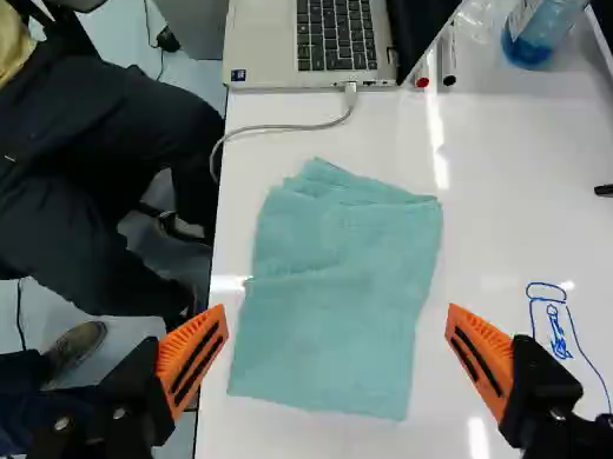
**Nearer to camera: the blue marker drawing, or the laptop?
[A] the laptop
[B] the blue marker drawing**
B

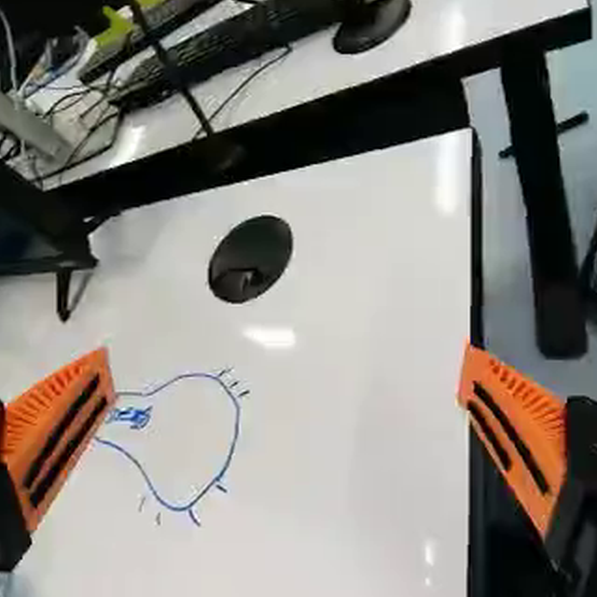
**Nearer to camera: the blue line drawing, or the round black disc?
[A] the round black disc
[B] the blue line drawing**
B

